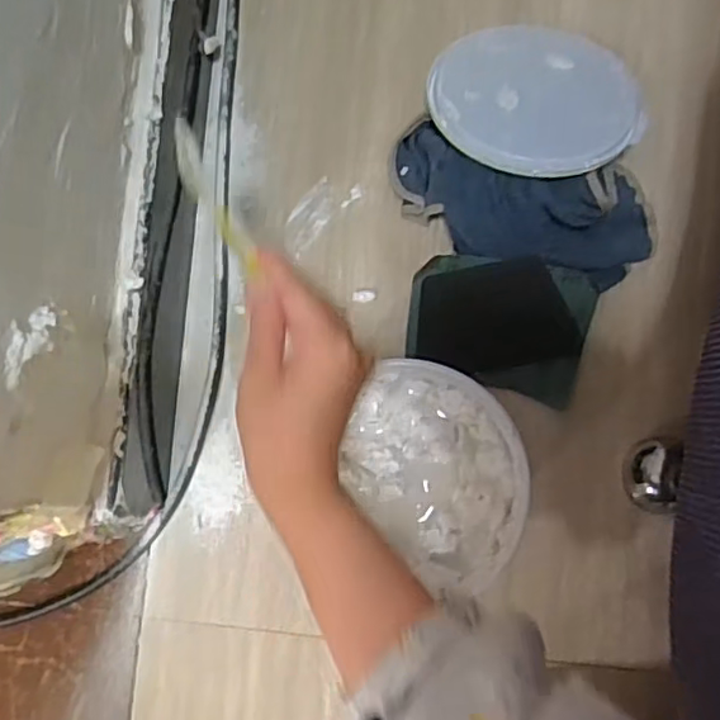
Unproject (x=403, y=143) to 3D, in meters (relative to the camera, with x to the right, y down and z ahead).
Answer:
(0.035, -0.171, 0.565)

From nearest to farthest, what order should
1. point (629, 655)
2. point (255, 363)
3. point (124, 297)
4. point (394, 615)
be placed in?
point (394, 615), point (255, 363), point (124, 297), point (629, 655)

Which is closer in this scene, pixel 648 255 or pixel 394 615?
pixel 394 615

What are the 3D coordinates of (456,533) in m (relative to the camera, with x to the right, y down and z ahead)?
(0.065, 0.116, 0.480)

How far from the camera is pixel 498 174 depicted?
514mm

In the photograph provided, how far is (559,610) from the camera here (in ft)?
1.74

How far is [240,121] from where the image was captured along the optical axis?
0.59m

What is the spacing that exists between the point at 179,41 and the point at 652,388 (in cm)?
46.7

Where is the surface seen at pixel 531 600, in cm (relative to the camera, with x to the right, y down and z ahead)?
(12.8, 17.8, 53.2)

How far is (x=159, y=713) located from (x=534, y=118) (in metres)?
0.53

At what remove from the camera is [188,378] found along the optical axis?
0.58m

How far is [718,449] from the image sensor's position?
0.37 m

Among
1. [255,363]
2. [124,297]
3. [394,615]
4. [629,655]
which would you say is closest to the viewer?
[394,615]

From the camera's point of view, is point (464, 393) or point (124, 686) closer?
point (464, 393)

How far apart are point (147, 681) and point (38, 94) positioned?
0.43 m

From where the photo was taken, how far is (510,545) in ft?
1.45

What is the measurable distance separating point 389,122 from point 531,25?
0.437 feet

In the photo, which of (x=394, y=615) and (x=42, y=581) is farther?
(x=42, y=581)

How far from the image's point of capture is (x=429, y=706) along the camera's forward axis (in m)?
0.29

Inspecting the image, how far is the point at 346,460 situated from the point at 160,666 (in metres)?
0.23

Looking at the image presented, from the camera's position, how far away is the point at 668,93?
57.3 cm

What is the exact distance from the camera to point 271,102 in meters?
0.59

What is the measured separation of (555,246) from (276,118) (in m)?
0.25
